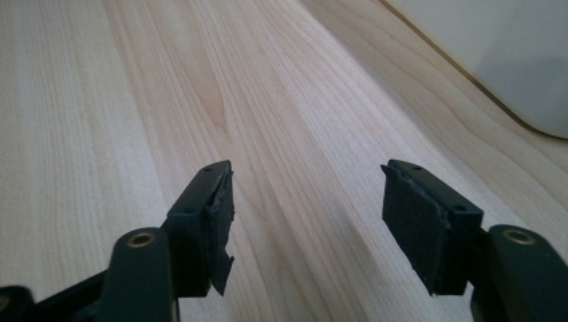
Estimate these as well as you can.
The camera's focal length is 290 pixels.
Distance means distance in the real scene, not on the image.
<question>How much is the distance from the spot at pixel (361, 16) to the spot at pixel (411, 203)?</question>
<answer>approx 14.4 centimetres</answer>
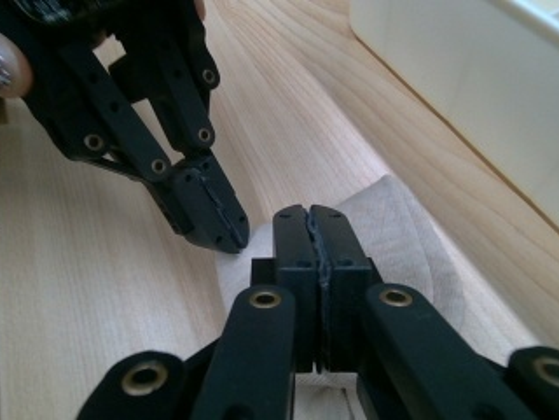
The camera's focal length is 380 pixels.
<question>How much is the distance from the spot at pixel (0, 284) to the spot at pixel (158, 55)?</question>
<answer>approx 14.0 centimetres</answer>
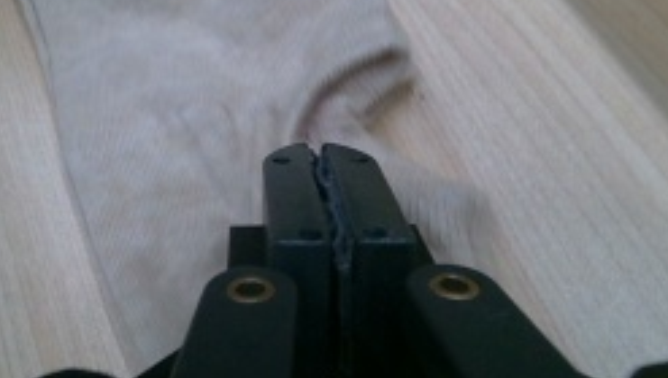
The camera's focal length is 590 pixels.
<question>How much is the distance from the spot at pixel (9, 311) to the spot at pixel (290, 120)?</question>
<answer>approx 7.8 centimetres</answer>
